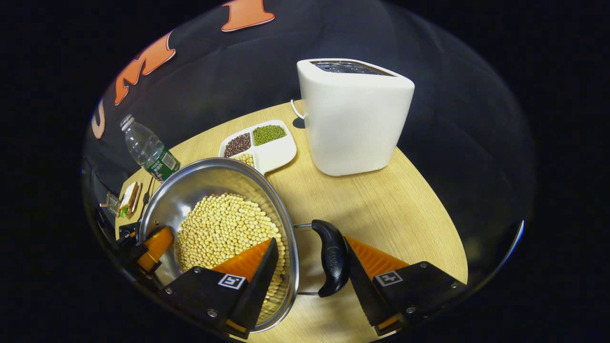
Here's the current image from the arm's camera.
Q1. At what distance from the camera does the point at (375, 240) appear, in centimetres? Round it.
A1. Approximately 15cm.

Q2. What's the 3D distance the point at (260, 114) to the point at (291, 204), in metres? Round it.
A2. Approximately 0.34m.

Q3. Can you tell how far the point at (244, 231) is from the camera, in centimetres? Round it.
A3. Approximately 17cm.

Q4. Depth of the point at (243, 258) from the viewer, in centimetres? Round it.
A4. Approximately 10cm.

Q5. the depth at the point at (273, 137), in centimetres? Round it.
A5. Approximately 28cm.

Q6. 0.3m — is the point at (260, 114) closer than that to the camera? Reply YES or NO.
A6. NO.

